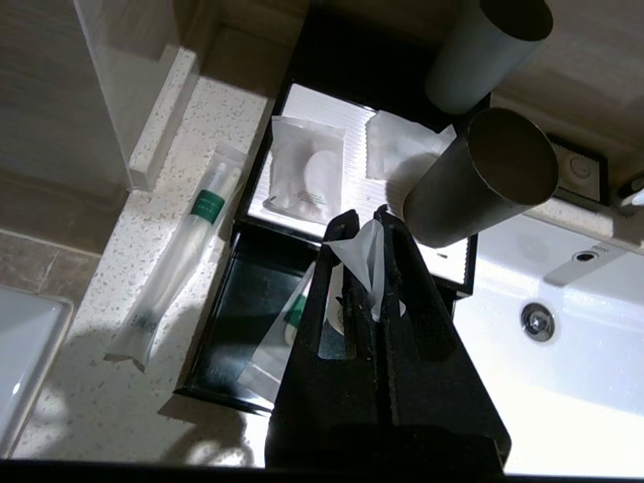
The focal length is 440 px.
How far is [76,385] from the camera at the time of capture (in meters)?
0.340

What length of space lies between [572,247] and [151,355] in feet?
1.753

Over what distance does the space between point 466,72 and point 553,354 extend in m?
0.452

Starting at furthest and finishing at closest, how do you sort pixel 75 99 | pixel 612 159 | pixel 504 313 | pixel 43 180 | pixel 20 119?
pixel 504 313 → pixel 612 159 → pixel 43 180 → pixel 20 119 → pixel 75 99

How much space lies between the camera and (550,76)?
19.01 inches

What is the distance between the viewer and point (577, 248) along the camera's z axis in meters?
0.577

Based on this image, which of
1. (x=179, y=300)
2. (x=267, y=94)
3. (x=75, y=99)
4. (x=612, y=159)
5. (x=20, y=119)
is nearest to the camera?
(x=75, y=99)

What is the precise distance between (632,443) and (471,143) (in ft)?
1.872

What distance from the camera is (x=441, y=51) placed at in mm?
415

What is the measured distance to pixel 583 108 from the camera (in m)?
0.513

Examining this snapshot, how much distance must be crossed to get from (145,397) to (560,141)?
1.828ft

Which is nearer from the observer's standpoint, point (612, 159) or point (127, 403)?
point (127, 403)

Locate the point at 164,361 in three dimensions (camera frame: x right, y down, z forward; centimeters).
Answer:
(-13.2, 10.0, 36.3)

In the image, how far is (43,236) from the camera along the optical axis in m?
0.617

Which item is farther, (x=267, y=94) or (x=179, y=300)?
(x=267, y=94)

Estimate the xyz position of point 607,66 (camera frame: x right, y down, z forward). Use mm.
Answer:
(306, -187, 458)

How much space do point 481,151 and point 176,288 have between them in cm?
27.1

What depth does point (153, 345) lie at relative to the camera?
36.5 cm

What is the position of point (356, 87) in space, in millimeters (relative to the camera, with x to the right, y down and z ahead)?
(34, -153, 432)

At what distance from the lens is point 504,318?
636 millimetres

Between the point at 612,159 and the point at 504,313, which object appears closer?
the point at 612,159

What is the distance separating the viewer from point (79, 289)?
603mm

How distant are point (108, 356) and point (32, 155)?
0.610 feet
